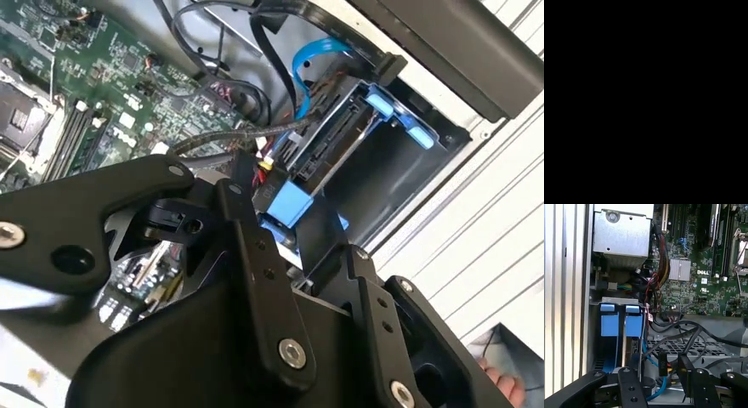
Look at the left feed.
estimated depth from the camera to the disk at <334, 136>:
8 inches
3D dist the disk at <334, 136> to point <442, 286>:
12 inches
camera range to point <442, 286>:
16 inches
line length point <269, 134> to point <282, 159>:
1 inch
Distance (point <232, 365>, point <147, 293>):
16 inches
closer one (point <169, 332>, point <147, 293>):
point <169, 332>
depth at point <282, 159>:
9 inches
